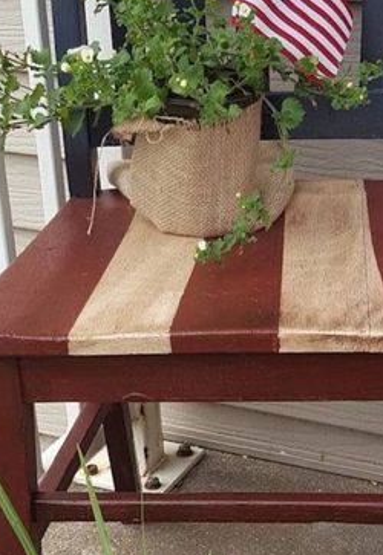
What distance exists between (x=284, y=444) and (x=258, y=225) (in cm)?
70

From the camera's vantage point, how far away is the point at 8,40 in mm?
1689

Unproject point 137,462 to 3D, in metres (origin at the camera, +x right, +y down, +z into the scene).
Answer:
(-0.09, 0.29, 1.52)

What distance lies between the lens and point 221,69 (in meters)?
1.00

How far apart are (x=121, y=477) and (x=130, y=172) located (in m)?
0.53

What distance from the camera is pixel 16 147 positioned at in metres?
1.78

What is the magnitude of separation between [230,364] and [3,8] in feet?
3.36

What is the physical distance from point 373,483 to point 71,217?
30.2 inches

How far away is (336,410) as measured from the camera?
160cm

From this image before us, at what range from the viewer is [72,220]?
1148 millimetres

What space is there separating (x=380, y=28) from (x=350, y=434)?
2.42 ft

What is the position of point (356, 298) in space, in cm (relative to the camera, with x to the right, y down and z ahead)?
(16, 2, 90)

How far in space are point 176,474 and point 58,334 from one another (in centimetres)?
77

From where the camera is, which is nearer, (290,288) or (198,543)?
(290,288)

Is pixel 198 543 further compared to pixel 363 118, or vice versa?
pixel 198 543

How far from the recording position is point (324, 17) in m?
1.11

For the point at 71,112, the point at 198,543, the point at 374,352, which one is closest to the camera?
the point at 374,352

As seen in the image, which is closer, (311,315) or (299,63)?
(311,315)

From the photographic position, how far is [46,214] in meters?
1.41

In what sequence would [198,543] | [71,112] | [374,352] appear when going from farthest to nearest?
[198,543] → [71,112] → [374,352]

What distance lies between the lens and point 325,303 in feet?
2.93

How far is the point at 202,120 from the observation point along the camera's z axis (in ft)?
3.18

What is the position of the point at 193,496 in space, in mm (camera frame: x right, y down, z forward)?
(3, 224, 981)
